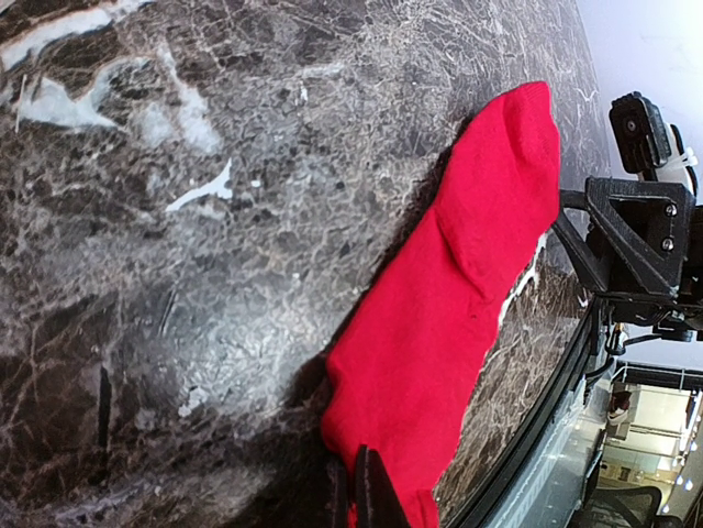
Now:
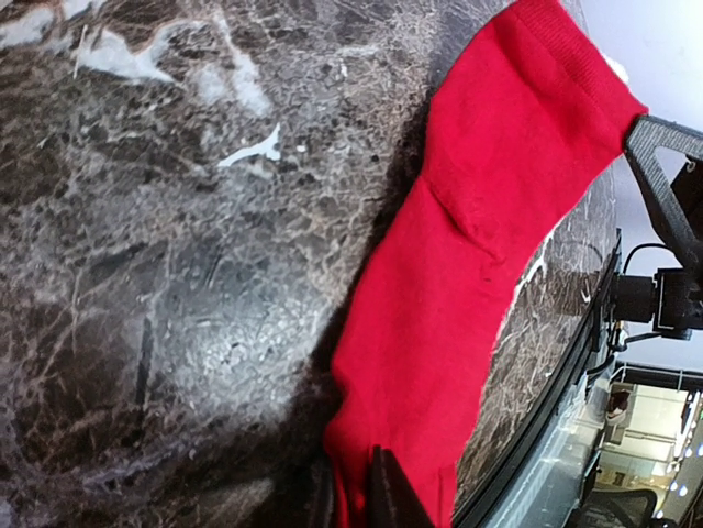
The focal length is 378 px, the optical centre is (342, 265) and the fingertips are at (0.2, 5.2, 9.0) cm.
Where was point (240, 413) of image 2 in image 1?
[203, 451]
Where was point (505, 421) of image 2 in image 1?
[495, 436]
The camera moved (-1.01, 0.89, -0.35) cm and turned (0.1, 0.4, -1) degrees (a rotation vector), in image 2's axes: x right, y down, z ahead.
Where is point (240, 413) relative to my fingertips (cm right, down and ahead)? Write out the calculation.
Match in image 1: (203, 451)
Lens distortion: too large to triangulate
Depth by eye ≈ 7.9 cm
Right of the camera ≈ -2.3 cm
Down from the camera ≈ 3.3 cm
Offset = (right, down, depth) - fingertips = (-2.3, 3.3, 7.9) - (0.2, 5.2, 9.0) = (-2.5, -1.9, -1.1) cm
Is that point where the fingertips would close? no
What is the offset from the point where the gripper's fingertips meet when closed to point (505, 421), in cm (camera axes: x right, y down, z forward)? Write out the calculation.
Match in image 1: (495, 436)
Lens distortion: too large to triangulate
Depth by eye ≈ 18.9 cm
Right of the camera ≈ 9.3 cm
Down from the camera ≈ 8.9 cm
Offset = (right, down, depth) - fingertips = (9.3, 8.9, 18.9) - (0.2, 5.2, 9.0) = (9.1, 3.7, 9.9) cm
Is that point where the fingertips would close? no
